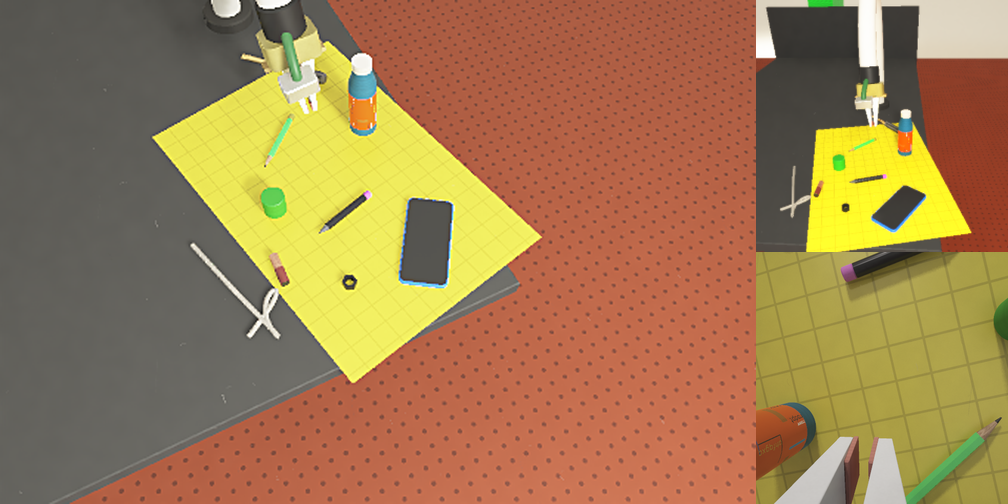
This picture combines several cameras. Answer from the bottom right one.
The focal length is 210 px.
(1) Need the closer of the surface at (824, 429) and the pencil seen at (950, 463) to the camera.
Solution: The pencil seen at (950, 463) is nearer the lens.
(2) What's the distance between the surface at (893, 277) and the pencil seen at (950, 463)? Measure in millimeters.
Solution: That's roughly 158 mm.
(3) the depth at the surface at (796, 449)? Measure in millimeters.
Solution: Roughly 165 mm from the viewpoint.
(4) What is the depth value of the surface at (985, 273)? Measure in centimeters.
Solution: Its depth is about 16.2 cm.
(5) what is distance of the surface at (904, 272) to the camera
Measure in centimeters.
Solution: About 17.3 cm.
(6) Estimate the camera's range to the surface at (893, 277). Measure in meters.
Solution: The surface at (893, 277) sits about 0.174 m away.
